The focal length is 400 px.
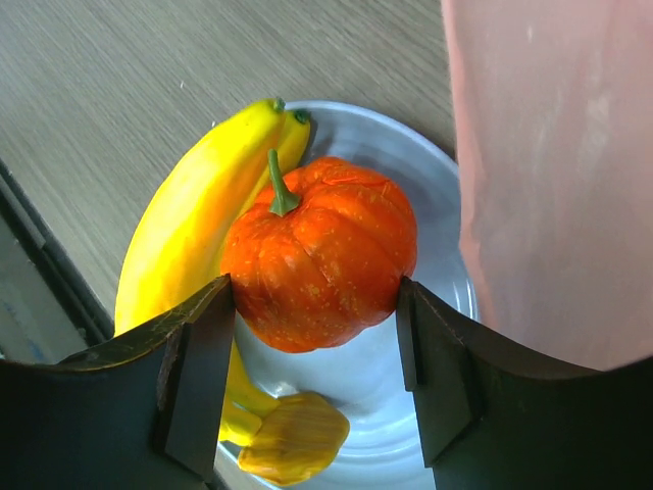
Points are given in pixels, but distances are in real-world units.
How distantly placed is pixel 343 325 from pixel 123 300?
0.329 ft

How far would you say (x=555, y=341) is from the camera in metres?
0.168

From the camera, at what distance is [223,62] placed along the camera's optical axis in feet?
0.744

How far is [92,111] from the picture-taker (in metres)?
0.282

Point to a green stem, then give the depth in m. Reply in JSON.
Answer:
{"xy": [284, 199], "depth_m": 0.146}

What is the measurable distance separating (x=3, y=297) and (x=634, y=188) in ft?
1.541

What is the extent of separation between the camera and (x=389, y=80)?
18.7cm

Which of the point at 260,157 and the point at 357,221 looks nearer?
the point at 357,221

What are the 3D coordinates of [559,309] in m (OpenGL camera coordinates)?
(0.097, -0.027, -0.166)

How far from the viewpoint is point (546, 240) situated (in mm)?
166

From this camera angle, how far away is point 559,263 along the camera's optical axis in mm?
164

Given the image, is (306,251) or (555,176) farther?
(555,176)

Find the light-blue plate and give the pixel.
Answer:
(408, 408)

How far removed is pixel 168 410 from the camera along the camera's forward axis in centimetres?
8.4

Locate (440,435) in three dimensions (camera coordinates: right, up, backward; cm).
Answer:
(2.9, -4.9, -10.3)

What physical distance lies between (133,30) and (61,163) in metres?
0.121

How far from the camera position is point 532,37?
16.0cm

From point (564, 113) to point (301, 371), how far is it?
0.176 m

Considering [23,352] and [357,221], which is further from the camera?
[23,352]
